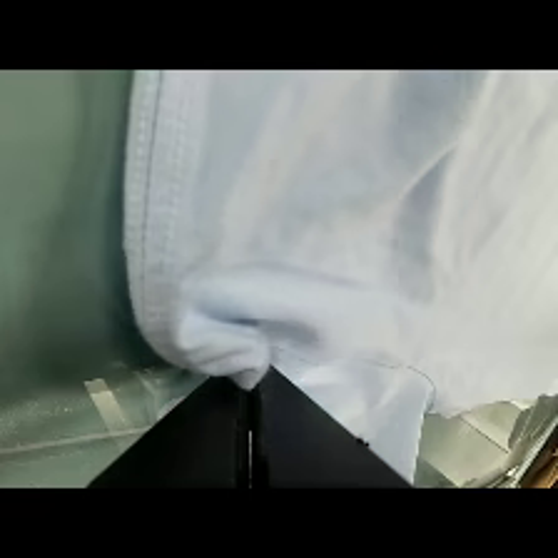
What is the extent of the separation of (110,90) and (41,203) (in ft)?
0.078

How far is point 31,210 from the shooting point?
0.108 meters

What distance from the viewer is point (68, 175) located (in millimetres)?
109

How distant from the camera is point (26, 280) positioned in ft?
0.375

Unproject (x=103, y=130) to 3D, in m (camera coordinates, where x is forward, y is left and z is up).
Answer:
(0.109, 0.028, 0.029)

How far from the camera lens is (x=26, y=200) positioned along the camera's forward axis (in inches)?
4.18

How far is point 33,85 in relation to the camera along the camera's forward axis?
3.81 inches

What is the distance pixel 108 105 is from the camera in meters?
0.107

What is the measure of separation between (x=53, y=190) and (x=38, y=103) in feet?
0.053

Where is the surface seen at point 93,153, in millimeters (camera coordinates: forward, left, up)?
(109, 30, 25)

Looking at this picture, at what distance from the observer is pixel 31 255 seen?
0.112 m

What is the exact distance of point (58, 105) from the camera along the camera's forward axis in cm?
10.1

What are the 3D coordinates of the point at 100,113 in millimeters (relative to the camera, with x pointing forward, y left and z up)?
(107, 28, 31)

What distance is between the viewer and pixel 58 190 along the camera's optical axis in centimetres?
10.9

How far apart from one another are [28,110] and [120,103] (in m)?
0.017
